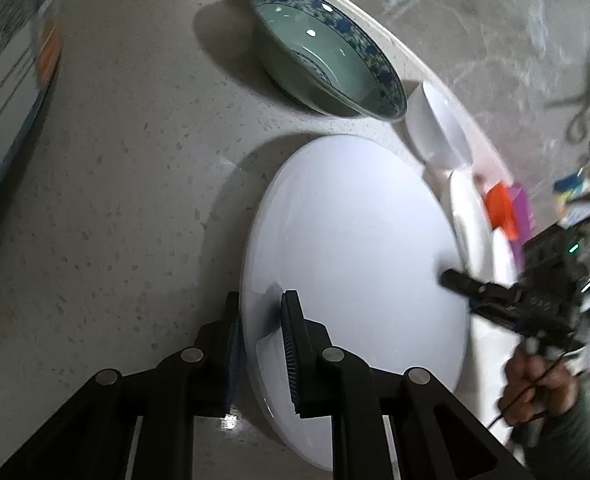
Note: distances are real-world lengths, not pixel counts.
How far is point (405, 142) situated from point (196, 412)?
30.1cm

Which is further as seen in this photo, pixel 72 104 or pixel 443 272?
pixel 443 272

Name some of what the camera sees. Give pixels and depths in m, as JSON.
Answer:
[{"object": "flat white plate", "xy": [356, 265], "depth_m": 0.172}, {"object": "worktop", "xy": [124, 174], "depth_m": 0.108}]

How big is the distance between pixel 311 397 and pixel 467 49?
370mm

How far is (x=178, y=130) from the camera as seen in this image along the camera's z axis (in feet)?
0.423

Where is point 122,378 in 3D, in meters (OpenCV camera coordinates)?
(-0.048, 0.041, 0.063)

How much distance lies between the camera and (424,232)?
8.79 inches

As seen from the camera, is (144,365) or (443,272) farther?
(443,272)

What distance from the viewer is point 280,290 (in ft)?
0.438

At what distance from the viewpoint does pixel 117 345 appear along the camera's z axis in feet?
0.299

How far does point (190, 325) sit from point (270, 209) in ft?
0.220

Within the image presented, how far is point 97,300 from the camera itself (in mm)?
91

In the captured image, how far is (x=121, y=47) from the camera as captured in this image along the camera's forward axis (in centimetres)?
11.6

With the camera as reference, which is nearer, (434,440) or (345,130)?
(434,440)

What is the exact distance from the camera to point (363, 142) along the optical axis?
19.7cm

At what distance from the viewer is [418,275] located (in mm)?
205

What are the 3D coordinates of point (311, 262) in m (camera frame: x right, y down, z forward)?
(0.009, 0.012, 0.153)

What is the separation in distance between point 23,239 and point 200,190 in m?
0.088
